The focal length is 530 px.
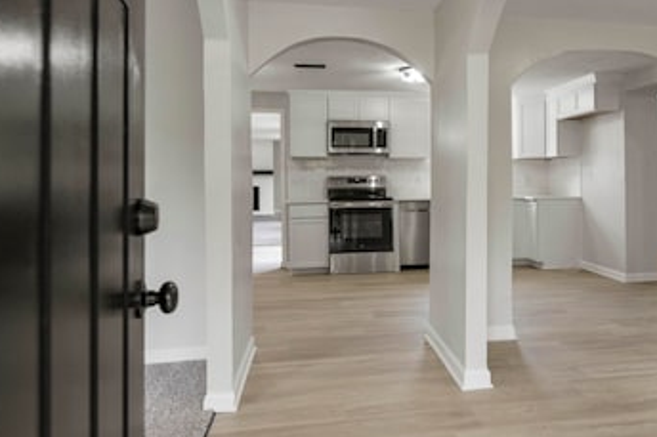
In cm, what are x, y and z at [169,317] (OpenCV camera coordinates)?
(-92, 59, 352)

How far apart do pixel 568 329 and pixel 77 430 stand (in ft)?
12.4

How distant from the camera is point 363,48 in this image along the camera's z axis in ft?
14.8

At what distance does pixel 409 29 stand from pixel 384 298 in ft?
8.41

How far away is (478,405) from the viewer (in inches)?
101

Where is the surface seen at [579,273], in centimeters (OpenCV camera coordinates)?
(299, 66, 593)

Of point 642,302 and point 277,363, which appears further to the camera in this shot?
point 642,302

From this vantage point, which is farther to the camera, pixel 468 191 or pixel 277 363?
pixel 277 363

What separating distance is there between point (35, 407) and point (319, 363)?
9.33ft

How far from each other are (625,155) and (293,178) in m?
3.94

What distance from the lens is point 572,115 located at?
18.9ft

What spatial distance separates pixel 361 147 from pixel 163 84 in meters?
3.44

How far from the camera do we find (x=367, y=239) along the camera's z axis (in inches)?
257

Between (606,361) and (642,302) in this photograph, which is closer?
(606,361)

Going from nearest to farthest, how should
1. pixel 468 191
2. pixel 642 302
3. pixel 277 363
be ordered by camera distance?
pixel 468 191
pixel 277 363
pixel 642 302

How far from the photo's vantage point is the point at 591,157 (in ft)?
19.6

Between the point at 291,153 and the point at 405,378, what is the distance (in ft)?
13.5

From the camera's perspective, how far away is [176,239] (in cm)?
353

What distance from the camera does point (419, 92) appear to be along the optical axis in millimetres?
6563

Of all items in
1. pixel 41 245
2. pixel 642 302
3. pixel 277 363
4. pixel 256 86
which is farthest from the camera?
pixel 256 86

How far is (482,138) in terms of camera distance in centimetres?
269

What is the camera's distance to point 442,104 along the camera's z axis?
3308 millimetres
